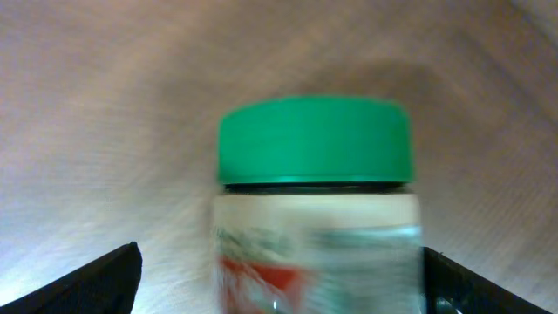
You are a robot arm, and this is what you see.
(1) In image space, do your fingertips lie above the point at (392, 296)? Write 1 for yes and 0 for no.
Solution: 1
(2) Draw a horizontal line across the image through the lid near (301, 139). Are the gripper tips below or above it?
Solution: below
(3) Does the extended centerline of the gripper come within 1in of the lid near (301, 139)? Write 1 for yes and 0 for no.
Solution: 0
